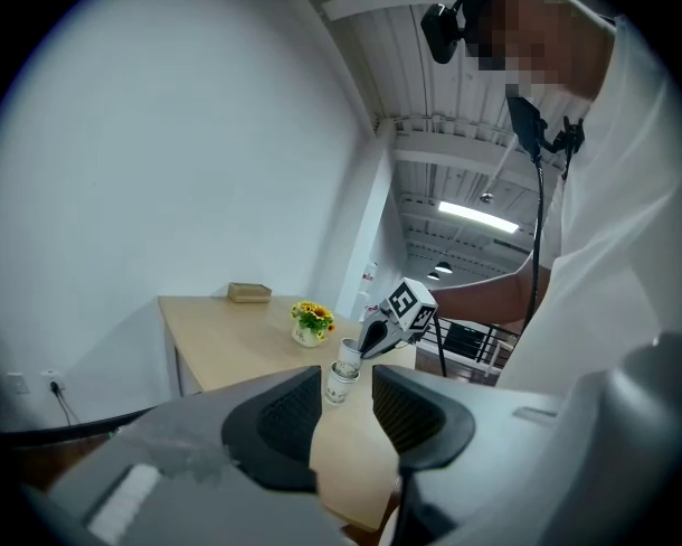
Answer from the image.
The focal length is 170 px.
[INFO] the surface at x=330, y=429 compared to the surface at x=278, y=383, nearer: the surface at x=278, y=383
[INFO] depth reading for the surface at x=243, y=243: 0.851 meters
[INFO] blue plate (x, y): blue plate not visible
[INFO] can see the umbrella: no
